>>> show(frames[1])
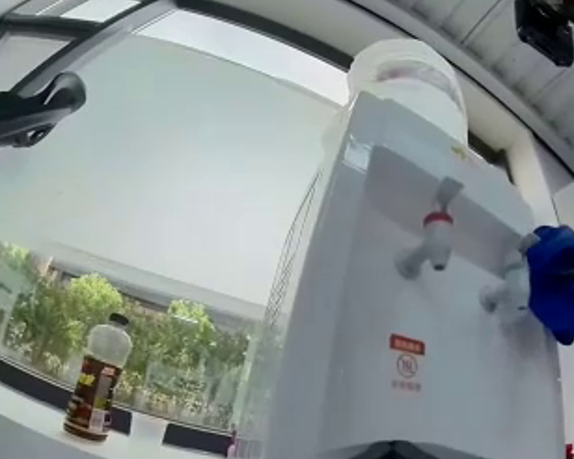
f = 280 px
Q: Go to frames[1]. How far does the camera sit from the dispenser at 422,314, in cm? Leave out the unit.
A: 20.9
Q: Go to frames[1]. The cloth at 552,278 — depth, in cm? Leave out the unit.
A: 20.8
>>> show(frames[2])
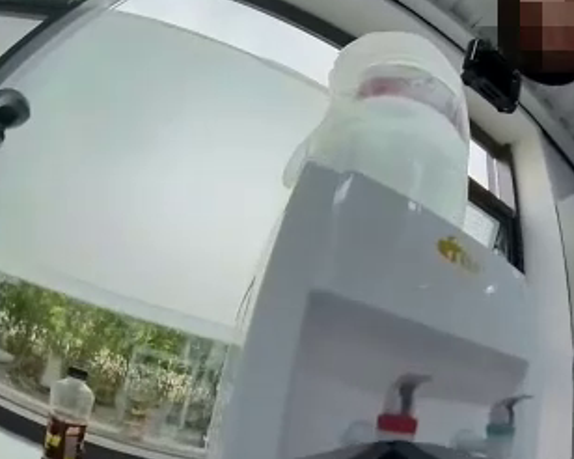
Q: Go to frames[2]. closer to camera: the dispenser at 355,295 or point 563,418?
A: dispenser at 355,295
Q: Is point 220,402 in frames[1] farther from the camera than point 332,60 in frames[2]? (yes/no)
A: No
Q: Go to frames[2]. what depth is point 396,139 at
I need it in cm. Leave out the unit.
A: 33.7
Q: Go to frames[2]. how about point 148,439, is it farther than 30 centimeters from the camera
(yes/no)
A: Yes
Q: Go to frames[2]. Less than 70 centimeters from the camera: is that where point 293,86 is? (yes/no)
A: No
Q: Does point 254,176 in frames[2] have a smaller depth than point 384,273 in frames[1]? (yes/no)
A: No
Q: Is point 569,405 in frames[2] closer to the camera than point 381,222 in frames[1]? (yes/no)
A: No
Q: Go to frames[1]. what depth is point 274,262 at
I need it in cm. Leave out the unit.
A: 98.6
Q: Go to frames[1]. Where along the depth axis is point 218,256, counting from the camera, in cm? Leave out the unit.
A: 96.2
